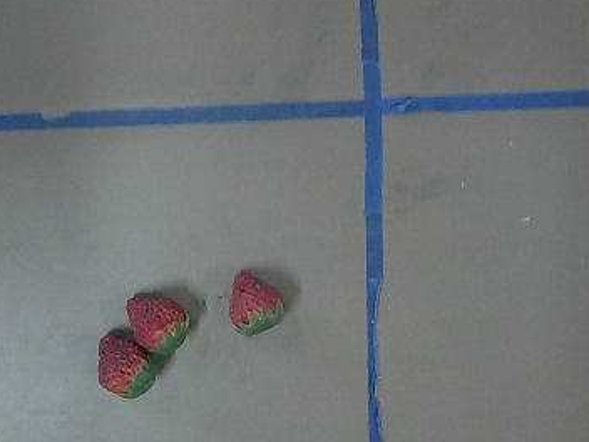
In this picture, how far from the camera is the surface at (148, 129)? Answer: ~44.7 cm
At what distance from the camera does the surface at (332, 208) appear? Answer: ~45.7 cm
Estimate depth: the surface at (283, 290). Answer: ~46.4 cm
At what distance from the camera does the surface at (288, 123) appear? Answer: ~44.9 cm
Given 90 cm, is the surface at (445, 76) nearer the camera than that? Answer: yes
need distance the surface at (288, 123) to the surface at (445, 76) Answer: ~9.4 cm
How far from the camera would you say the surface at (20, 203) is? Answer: ~45.0 cm
